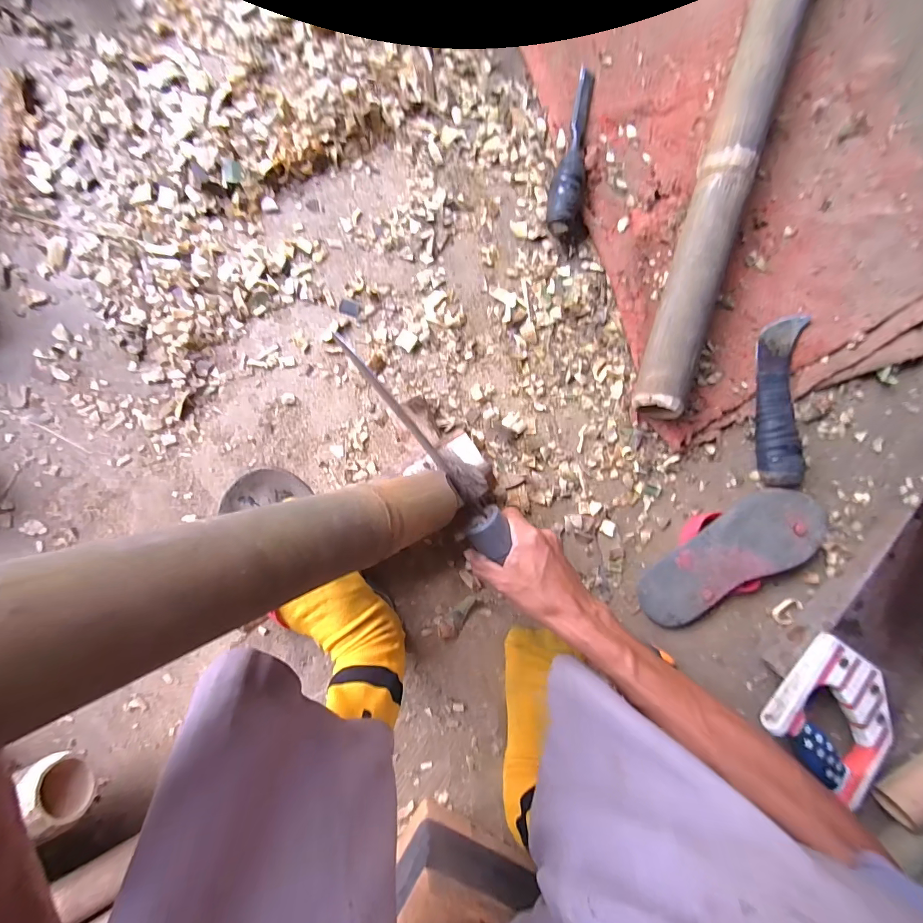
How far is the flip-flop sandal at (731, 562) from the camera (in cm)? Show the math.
Opposite edges: (638, 602), (821, 506)
Real size ≈ 25.0 cm
Size in pixels = √((821 - 638)² + (602 - 506)²) = 207 px
Focal length ≈ 410 px
Depth = focal length · real size / size in pixels = 410 · 25.0 / 207 = 49.5 cm
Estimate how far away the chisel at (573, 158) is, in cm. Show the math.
Opposite edges: (581, 68), (568, 247)
Real size ≈ 21.2 cm
Size in pixels = √((581 - 568)² + (247 - 68)²) = 179 px
Depth = focal length · real size / size in pixels = 410 · 21.2 / 179 = 48.6 cm
